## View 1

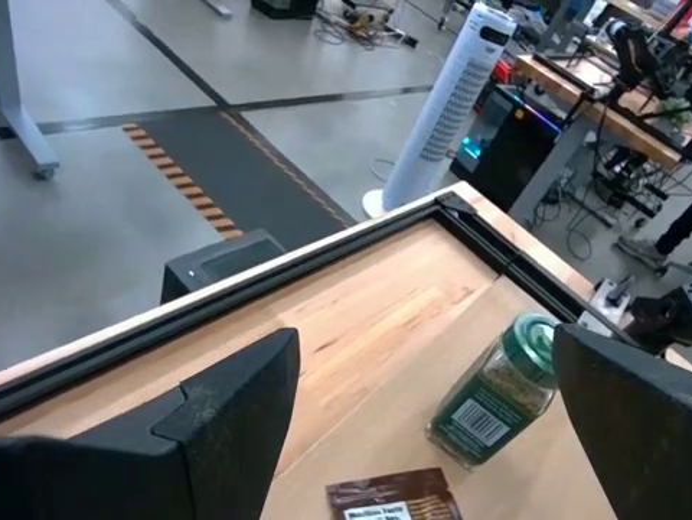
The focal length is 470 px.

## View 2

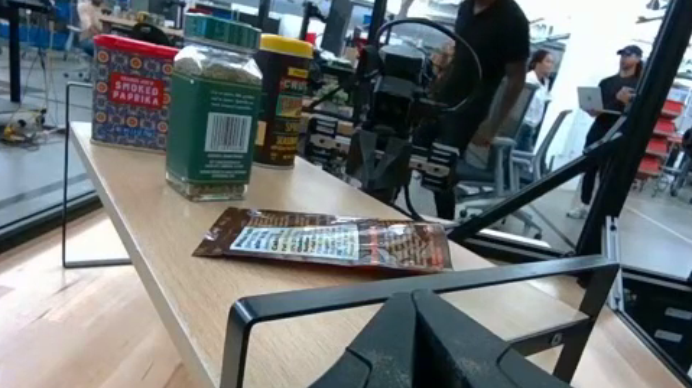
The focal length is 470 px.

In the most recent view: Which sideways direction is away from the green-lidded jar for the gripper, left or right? right
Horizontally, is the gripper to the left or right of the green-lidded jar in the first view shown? left
